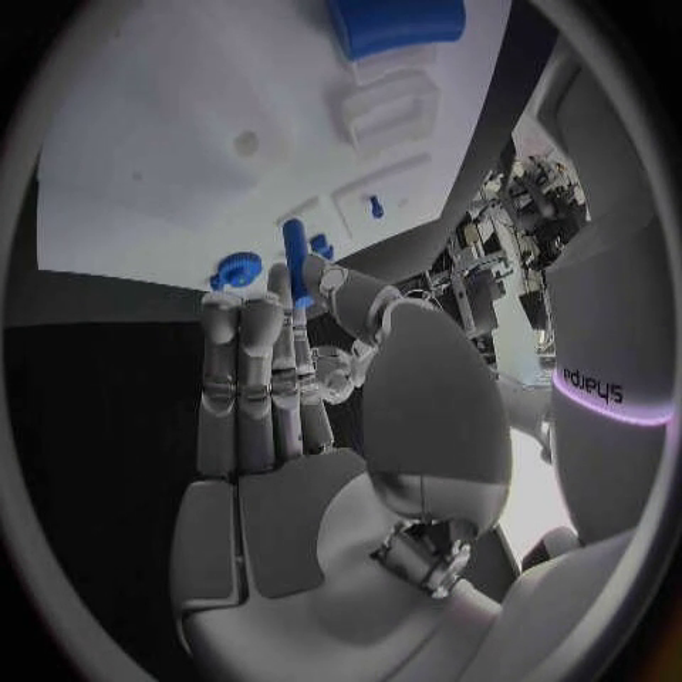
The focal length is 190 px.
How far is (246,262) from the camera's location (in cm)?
22.4

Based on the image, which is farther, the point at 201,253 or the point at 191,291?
the point at 191,291

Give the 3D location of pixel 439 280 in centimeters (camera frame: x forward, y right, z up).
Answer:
(119.9, 72.6, 33.2)

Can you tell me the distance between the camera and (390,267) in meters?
0.515

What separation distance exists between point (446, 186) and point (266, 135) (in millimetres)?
238

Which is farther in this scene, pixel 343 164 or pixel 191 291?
pixel 191 291

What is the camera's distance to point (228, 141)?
3.53 inches

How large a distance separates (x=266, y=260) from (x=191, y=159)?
6.86 inches

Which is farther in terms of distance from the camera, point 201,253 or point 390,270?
point 390,270

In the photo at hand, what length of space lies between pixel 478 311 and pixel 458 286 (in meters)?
0.215

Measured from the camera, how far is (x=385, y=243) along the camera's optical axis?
0.350 meters

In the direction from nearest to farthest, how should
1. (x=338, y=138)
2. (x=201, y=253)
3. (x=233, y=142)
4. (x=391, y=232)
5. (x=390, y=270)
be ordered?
(x=233, y=142), (x=338, y=138), (x=201, y=253), (x=391, y=232), (x=390, y=270)

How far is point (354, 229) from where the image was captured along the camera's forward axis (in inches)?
10.17

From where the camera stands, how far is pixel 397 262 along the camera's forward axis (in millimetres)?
483

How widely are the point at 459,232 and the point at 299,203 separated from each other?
4.747 feet

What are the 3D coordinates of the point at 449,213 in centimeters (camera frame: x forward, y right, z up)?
(28.8, 21.1, 18.7)

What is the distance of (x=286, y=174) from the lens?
139mm

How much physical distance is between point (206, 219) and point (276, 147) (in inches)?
3.48

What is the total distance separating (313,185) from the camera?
162 millimetres

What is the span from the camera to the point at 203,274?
0.221 metres

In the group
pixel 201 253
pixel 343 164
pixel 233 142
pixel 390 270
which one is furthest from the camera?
pixel 390 270

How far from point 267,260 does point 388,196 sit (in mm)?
181

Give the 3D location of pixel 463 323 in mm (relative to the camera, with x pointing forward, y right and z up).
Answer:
(1175, 907, 94)
